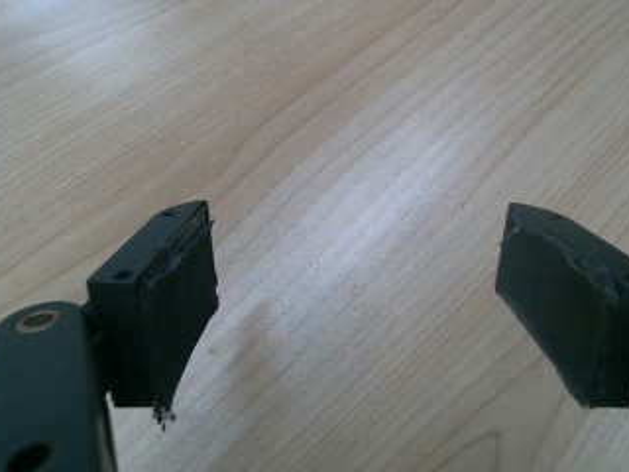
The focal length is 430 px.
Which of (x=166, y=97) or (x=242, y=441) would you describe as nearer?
(x=242, y=441)

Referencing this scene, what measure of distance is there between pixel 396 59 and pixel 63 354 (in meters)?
0.163

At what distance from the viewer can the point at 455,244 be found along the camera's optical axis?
14.5 centimetres

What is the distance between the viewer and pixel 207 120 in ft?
0.548

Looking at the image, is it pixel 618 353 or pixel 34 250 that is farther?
pixel 34 250

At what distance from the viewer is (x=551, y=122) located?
0.537 ft

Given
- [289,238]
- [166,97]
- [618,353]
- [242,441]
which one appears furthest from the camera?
[166,97]

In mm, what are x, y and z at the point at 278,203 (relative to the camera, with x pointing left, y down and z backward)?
(13, -12, -152)

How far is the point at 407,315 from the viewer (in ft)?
0.447

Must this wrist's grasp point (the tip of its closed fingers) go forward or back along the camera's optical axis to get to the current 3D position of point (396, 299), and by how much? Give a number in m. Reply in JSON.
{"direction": "forward", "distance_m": 0.031}

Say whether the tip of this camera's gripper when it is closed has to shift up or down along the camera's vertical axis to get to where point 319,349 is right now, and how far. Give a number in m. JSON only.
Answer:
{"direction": "down", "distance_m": 0.040}

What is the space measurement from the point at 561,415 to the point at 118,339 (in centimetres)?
12.3

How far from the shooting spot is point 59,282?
0.143m

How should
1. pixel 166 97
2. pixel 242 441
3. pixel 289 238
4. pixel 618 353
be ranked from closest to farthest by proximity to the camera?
pixel 618 353 < pixel 242 441 < pixel 289 238 < pixel 166 97

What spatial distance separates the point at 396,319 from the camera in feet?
0.445

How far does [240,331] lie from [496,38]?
16.1 cm

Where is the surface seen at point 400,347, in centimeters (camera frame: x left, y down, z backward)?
(-2.7, 3.5, -13.3)

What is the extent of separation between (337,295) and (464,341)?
4.3 cm

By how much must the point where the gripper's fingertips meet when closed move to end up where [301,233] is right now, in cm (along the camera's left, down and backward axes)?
(1.3, 0.4, -4.0)

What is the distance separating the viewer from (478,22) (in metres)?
0.185

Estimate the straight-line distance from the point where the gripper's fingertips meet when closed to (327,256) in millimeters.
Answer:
39

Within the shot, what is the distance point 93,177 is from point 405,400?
13.3 centimetres

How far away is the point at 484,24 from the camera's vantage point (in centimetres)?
18.4

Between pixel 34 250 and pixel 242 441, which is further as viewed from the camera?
pixel 34 250

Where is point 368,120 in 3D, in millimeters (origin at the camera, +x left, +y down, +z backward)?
(-21, -45, -166)

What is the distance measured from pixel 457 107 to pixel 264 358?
12.0 cm

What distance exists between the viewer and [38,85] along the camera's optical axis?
0.175m
